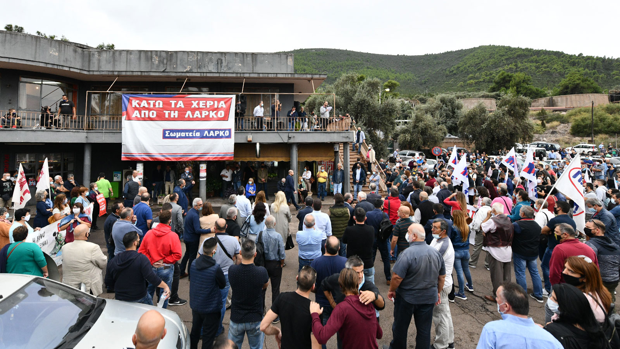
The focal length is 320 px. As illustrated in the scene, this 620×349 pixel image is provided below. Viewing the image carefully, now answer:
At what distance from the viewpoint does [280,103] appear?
56.7 ft

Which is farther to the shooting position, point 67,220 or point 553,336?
point 67,220

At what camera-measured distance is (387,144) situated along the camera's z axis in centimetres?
3400

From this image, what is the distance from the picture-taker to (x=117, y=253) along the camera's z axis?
575cm

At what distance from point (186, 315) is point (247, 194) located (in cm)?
851

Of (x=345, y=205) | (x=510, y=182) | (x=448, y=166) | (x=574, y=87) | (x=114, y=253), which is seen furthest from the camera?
(x=574, y=87)

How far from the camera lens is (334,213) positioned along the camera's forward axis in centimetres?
669

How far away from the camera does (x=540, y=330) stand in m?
2.63

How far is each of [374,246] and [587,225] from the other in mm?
3510

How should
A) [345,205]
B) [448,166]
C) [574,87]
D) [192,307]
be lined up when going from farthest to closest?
[574,87] > [448,166] > [345,205] > [192,307]

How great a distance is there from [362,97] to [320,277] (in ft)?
90.2

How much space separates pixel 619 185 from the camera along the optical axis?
39.4 feet

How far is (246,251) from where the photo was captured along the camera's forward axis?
3764 mm

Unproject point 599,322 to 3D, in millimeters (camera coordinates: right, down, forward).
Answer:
(2693, 1380, 3020)

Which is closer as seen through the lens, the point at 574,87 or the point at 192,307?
the point at 192,307

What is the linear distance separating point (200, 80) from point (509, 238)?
1568 centimetres

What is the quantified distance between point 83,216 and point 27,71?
41.0 feet

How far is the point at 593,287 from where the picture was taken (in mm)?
3312

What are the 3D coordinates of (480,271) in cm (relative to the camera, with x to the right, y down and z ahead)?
(397, 226, 755)

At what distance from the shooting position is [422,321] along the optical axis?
4.17 meters

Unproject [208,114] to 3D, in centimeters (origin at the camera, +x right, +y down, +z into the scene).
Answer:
(-455, -270, 1455)

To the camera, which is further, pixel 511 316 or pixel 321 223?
pixel 321 223

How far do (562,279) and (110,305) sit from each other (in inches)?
230
